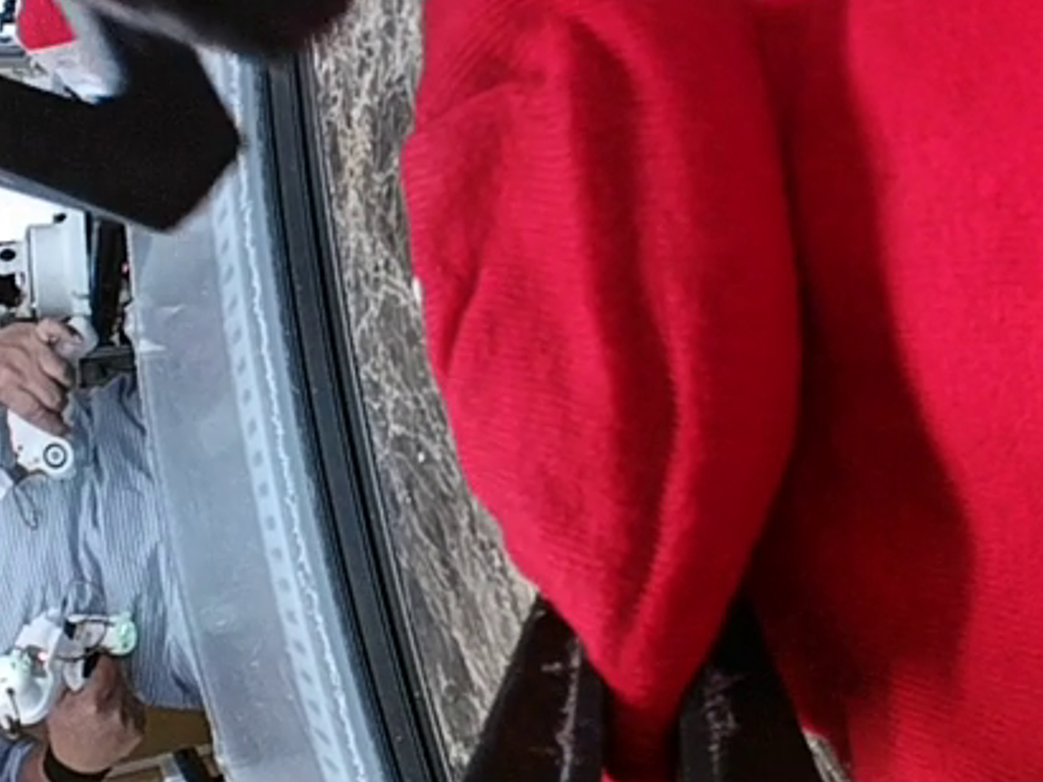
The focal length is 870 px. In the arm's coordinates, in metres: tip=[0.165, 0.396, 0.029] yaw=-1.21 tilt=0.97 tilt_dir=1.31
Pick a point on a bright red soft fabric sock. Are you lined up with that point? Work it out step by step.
Bright red soft fabric sock: at (983, 298)
Spot straight below the gripper: (723, 581)
Gap right in the image: about 0.027 m
Gap up in the image: about 0.032 m
Image right, in the arm's axes = (cos(yaw), sin(yaw)) = (cos(-1.21), sin(-1.21)) = (0.353, -0.936)
Image up, in the arm's axes = (-sin(yaw), cos(yaw)) = (0.936, 0.353)
Move = gap right * image right + gap up * image up = 0.027 * (0.353, -0.936) + 0.032 * (0.936, 0.353) = (0.039, -0.014) m
Goal = tip + move = (0.165, 0.396) + (0.039, -0.014) = (0.204, 0.382) m
Length of the move = sqrt(0.039^2 + (-0.014)^2) = 0.041 m
Lined up (within 0.02 m)? 0.041 >= 0.02, so no
